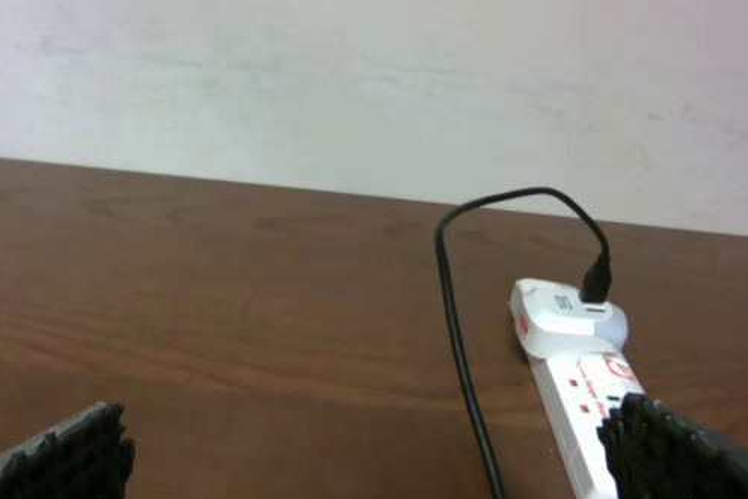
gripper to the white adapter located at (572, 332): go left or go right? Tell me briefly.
Looks like right.

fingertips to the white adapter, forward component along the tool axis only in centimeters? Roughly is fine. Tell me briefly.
21 cm more.

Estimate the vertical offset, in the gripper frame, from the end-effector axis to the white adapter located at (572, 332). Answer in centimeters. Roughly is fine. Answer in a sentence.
The gripper should go 10 cm down.

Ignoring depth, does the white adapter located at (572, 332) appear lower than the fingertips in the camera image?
No.

